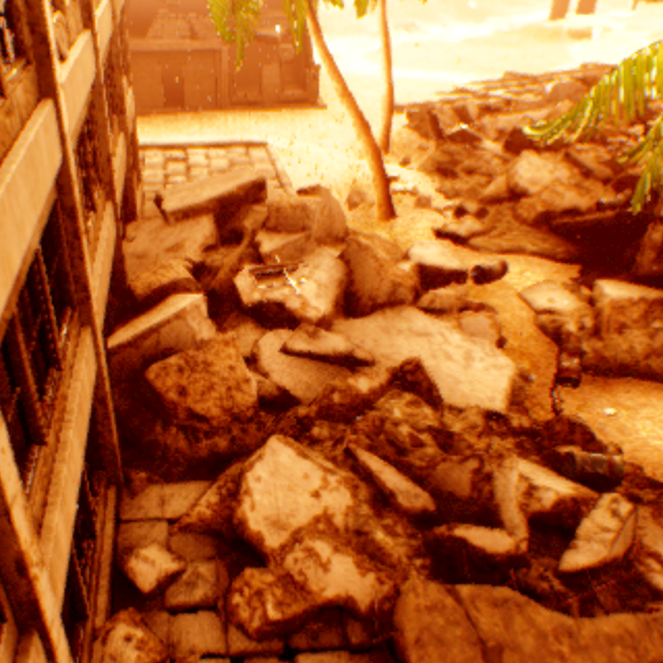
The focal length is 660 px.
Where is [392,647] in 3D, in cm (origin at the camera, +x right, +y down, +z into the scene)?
(75, 402, 814)

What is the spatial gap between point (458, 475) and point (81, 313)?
6.36m

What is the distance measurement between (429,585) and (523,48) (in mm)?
68390

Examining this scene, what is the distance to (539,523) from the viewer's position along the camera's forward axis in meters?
10.6

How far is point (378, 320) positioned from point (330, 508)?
5.84 m

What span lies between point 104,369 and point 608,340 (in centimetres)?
1194

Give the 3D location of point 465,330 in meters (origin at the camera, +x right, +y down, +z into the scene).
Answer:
(3.03, 0.09, 16.40)

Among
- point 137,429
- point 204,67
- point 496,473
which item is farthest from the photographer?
point 204,67

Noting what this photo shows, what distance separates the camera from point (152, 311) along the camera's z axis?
12812 mm

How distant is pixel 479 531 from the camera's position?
9.66m

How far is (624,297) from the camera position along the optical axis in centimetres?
1689

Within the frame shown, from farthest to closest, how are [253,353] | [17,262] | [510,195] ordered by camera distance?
[510,195], [253,353], [17,262]

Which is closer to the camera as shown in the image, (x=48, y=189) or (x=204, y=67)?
(x=48, y=189)

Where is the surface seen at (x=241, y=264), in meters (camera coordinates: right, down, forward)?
(-2.18, -1.50, 15.62)

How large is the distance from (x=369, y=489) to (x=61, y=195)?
6321 millimetres

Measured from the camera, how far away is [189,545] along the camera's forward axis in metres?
10.0

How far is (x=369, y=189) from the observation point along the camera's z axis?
24.9 m

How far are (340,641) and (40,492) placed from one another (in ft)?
16.8

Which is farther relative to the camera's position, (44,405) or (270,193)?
(270,193)

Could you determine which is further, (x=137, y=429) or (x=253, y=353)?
(x=253, y=353)

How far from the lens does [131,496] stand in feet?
35.1

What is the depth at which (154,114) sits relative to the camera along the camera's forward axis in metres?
34.7

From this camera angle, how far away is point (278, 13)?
42134 mm
